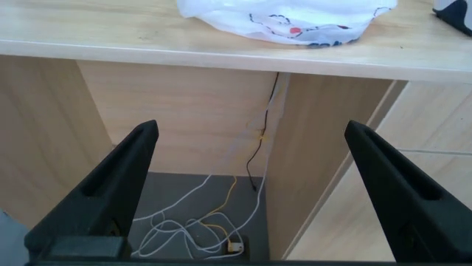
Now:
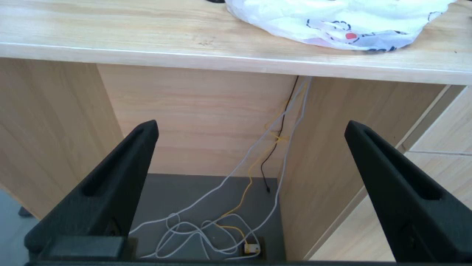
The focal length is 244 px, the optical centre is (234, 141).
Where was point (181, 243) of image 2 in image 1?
[164, 241]
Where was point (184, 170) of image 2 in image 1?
[170, 168]
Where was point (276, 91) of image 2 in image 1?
[257, 89]
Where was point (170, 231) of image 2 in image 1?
[154, 229]
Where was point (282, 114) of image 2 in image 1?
[264, 113]
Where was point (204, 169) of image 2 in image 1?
[190, 168]
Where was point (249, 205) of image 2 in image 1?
[234, 203]
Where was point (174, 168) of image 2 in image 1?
[160, 166]
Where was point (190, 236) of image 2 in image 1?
[174, 235]
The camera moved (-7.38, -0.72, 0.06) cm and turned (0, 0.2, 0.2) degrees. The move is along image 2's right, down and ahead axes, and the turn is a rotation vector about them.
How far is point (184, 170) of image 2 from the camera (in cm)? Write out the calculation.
In image 1: (170, 168)
Lens distortion: small
Without the rotation = (170, 168) rotated by (0, -0.2, -0.2) degrees = (169, 168)
Shift in x = 169 - 184 = -15 px
Pixels from centre = 169 - 234 = -65 px
Depth = (focal length × move right - pixels from centre × move ahead) / shift = (244 × (-7.38) - (-65) × 0.06) / (-15) = (-1800.72 - (-3.9)) / (-15) = -1796.82 / (-15) = 119.8 cm
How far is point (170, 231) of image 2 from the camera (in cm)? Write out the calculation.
In image 1: (154, 229)
Lens distortion: small
Without the rotation = (154, 229) rotated by (0, -0.2, -0.2) degrees = (153, 229)
Shift in x = 153 - 170 = -17 px
Pixels from centre = 153 - 234 = -81 px
Depth = (focal length × move right - pixels from centre × move ahead) / shift = (244 × (-7.38) - (-81) × 0.06) / (-17) = (-1800.72 - (-4.86)) / (-17) = -1795.86 / (-17) = 105.6 cm
